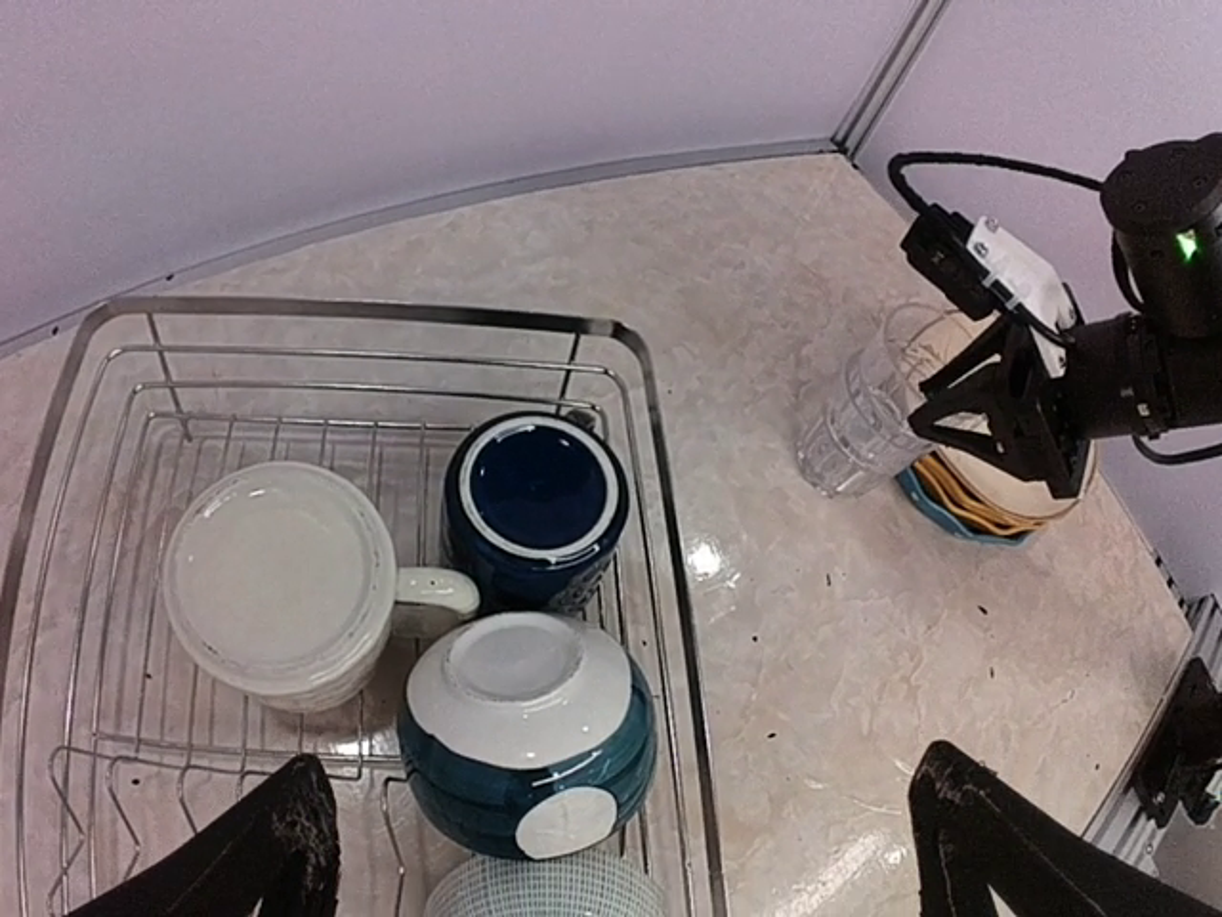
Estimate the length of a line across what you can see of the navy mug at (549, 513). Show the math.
Real span: about 8.0 cm
Edge pixels: (443, 511), (626, 515)
Span in the image = sqrt((626 - 443)^2 + (515 - 511)^2) = 183 px
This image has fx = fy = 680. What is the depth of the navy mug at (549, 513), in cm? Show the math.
Depth = focal length * real span / span in the image = 680 * 8.0 / 183 = 29.7 cm
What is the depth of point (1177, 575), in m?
0.588
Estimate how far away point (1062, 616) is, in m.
0.482
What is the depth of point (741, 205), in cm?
62.3
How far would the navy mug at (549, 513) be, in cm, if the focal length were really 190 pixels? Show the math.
Depth = focal length * real span / span in the image = 190 * 8.0 / 183 = 8.3 cm
